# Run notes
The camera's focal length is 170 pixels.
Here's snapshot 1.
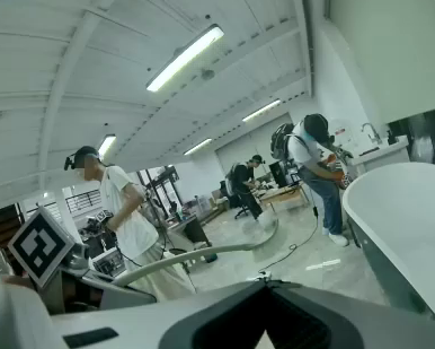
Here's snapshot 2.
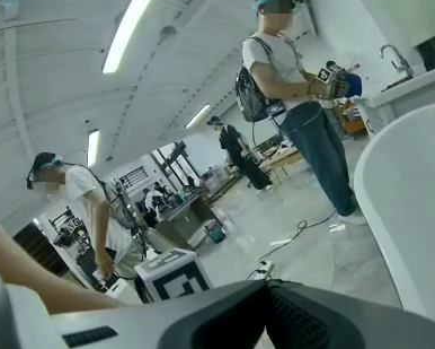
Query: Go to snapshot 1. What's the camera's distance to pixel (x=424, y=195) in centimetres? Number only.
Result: 56
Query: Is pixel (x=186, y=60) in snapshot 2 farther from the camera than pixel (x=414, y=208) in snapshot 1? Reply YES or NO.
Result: YES.
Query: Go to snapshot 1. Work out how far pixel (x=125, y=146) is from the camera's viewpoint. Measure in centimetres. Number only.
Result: 416
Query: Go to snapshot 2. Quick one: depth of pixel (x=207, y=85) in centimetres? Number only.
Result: 440
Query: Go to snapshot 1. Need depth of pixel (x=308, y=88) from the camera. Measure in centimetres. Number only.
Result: 413
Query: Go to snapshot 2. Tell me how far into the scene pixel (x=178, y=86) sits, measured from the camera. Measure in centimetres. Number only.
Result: 368
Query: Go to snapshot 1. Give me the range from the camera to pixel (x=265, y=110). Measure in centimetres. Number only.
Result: 439
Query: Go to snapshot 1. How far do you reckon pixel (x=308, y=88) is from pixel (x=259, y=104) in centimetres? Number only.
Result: 147
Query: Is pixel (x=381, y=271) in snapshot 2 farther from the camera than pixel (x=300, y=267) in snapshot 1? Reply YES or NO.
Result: NO.
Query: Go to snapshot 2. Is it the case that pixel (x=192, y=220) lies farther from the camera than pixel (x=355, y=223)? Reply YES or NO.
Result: YES.
